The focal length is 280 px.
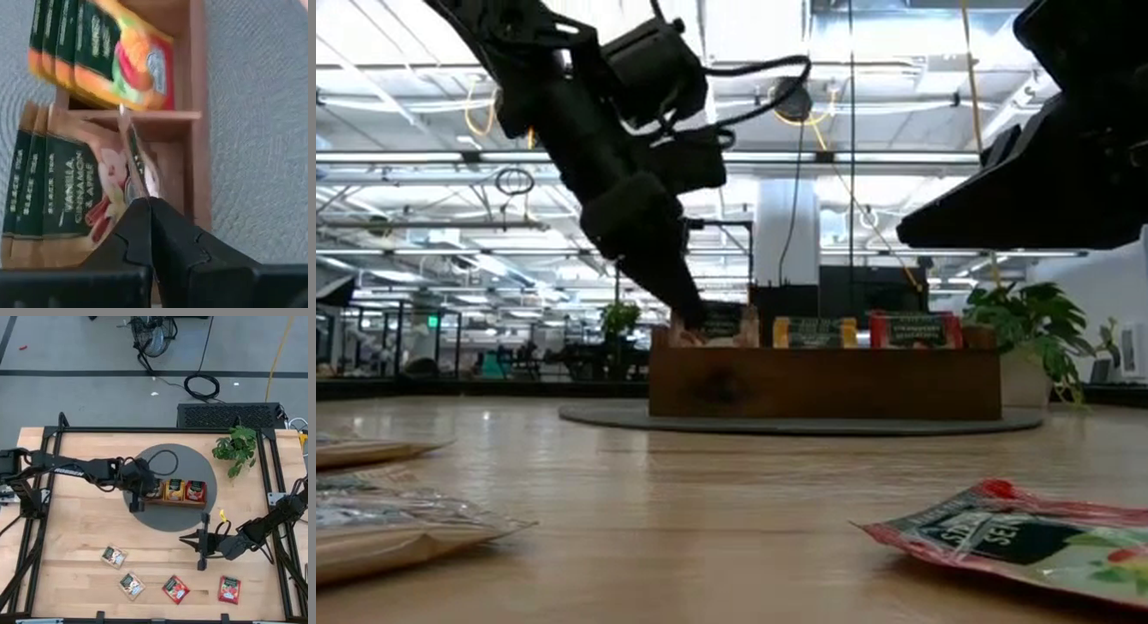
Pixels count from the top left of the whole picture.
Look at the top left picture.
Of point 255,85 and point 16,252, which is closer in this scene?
point 16,252

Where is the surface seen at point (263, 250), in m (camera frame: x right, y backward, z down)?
(0.062, -0.167, 0.055)

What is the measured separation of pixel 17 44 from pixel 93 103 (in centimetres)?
11.7

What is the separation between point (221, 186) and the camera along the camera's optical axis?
6.93 inches

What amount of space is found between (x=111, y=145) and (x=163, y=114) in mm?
33

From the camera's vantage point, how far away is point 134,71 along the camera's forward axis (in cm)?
15.2

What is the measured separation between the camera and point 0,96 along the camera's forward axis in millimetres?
192

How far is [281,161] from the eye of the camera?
18.1cm

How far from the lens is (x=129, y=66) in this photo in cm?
15.0

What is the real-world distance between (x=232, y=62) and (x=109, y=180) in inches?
5.14

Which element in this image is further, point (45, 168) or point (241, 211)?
point (241, 211)

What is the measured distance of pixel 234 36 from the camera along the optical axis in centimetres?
20.5

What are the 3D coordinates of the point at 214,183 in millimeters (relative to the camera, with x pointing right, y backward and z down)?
(37, -176, 18)

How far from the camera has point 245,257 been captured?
0.214ft

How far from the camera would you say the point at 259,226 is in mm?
170

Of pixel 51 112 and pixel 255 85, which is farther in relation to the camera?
pixel 255 85

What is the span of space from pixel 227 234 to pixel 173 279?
0.339 ft
